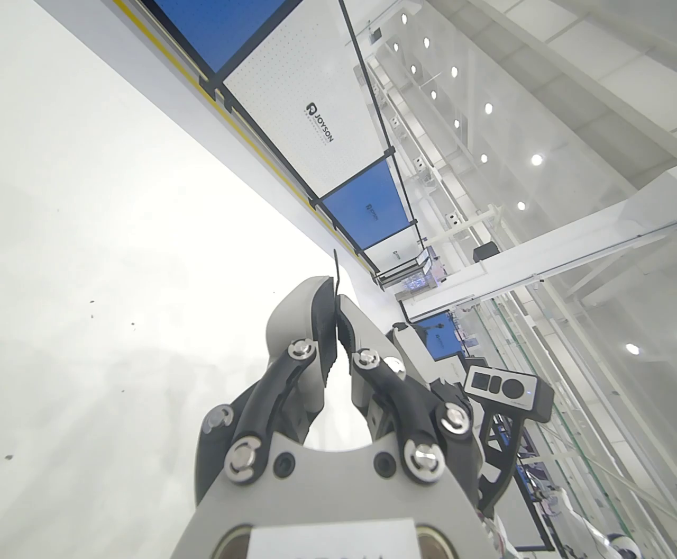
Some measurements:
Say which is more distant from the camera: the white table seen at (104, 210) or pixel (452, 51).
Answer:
pixel (452, 51)
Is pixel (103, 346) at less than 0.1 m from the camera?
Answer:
no
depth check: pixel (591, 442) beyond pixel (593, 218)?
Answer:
yes
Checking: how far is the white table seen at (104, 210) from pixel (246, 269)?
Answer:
about 0.16 m
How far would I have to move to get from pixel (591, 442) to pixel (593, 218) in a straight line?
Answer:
about 3.83 m
